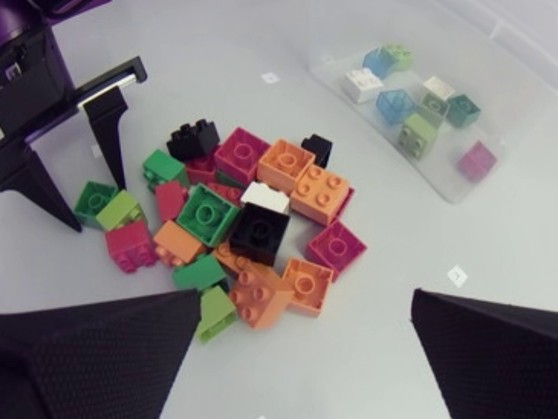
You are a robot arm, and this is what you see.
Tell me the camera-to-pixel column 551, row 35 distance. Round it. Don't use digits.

nine inches

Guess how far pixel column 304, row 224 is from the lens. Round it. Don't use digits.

eleven inches

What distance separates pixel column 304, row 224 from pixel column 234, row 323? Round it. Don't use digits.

four inches

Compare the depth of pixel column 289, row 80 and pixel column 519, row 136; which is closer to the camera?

pixel column 519, row 136

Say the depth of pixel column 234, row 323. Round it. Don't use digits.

nine inches

